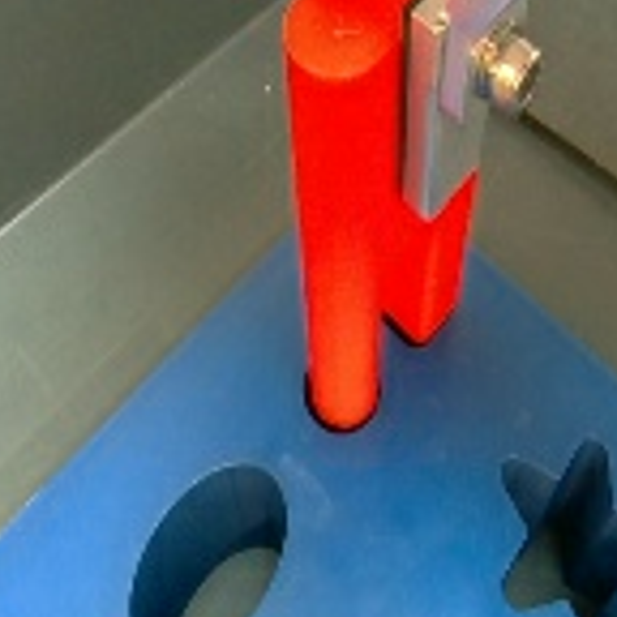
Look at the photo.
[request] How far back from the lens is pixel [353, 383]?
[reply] It's 180 mm away.
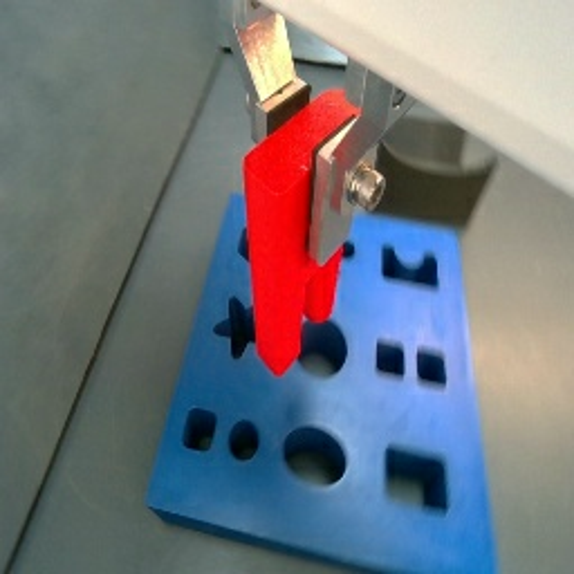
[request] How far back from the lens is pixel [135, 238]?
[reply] It's 386 mm away.
